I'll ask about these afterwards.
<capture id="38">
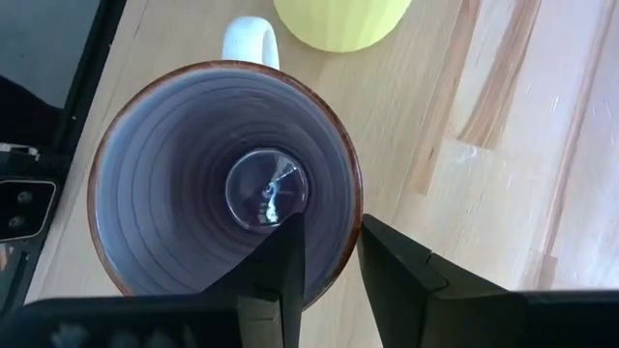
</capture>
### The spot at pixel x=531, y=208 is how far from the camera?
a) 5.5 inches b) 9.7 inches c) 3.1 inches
b

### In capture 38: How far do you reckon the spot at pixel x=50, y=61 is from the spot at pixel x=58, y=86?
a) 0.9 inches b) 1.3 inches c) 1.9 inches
a

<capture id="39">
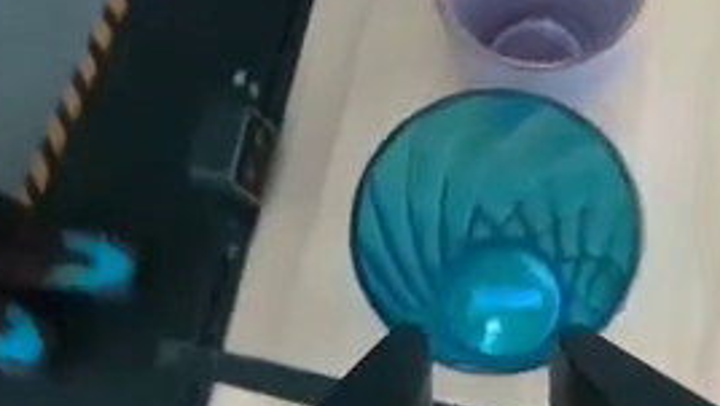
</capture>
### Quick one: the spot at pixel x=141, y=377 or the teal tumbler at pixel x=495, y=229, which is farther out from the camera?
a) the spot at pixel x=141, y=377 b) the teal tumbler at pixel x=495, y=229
a

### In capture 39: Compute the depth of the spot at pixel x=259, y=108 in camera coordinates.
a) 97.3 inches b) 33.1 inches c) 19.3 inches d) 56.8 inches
c

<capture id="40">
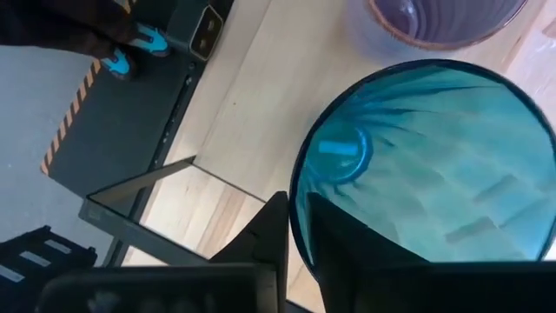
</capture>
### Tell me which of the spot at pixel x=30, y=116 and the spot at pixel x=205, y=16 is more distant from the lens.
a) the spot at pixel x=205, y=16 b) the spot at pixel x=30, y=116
b

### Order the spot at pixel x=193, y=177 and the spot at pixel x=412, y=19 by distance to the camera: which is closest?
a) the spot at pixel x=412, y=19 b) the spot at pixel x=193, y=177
a

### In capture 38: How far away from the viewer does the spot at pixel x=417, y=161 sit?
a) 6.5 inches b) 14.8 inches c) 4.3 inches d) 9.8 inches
d

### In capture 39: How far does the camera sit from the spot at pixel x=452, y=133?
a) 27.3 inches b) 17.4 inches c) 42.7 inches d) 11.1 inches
d

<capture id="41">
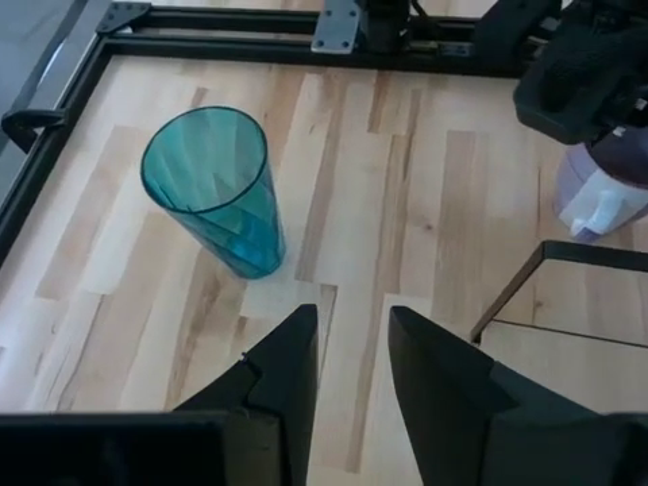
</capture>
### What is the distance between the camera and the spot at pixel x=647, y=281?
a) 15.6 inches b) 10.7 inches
a

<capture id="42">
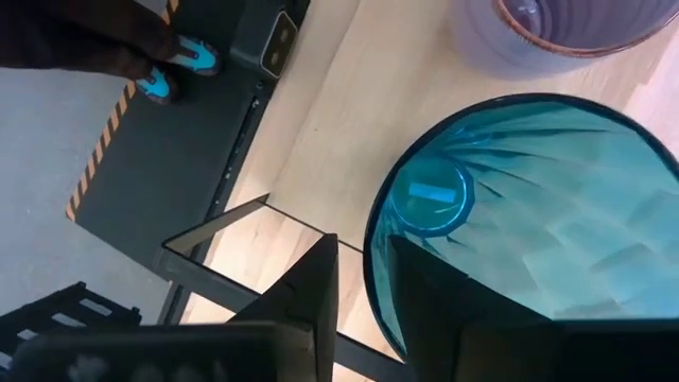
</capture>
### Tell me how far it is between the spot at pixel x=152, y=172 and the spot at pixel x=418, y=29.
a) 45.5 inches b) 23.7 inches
a

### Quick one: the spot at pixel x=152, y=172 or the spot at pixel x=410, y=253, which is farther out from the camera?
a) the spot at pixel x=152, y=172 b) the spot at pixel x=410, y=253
a

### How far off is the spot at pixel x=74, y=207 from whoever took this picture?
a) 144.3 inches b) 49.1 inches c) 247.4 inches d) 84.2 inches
b

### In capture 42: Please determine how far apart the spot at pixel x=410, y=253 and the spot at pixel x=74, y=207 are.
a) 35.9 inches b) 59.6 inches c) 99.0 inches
b

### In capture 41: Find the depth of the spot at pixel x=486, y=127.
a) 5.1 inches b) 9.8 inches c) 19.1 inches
c

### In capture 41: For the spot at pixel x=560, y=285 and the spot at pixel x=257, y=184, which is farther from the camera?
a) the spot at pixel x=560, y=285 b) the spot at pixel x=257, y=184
a

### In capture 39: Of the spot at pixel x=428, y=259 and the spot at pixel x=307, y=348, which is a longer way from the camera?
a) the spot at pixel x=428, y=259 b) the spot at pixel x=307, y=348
b

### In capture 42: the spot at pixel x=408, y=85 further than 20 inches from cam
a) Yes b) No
b

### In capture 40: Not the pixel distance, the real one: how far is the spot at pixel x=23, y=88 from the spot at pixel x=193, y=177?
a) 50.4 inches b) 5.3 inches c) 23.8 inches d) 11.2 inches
a

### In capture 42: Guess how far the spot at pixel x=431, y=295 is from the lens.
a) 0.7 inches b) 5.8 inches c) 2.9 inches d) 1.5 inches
c

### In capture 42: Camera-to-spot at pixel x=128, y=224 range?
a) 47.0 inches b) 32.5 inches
a

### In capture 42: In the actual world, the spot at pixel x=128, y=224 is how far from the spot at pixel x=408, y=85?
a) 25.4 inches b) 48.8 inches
b

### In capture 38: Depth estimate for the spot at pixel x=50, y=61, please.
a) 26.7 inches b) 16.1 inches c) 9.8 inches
c

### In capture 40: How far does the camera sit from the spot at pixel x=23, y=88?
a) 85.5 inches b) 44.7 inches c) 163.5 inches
b

